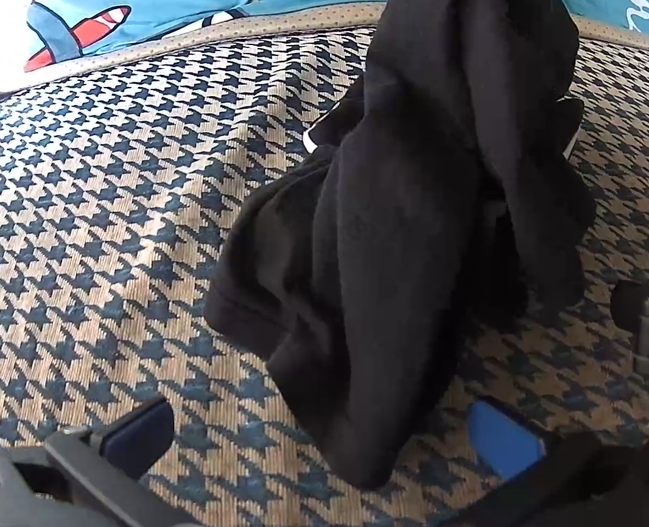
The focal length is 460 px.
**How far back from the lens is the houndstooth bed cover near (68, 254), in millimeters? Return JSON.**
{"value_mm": 244}

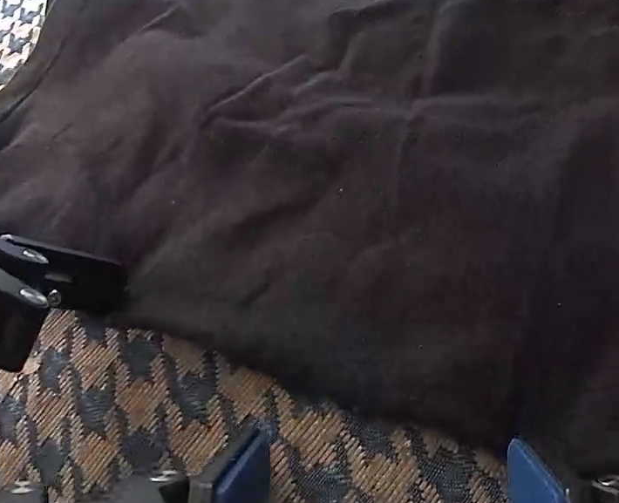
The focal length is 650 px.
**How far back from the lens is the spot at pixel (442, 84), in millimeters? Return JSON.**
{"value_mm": 233}

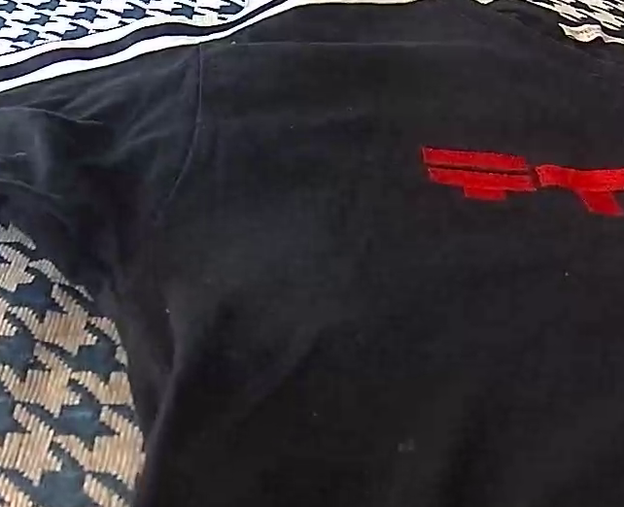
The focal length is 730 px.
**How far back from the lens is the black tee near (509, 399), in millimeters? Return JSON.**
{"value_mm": 180}

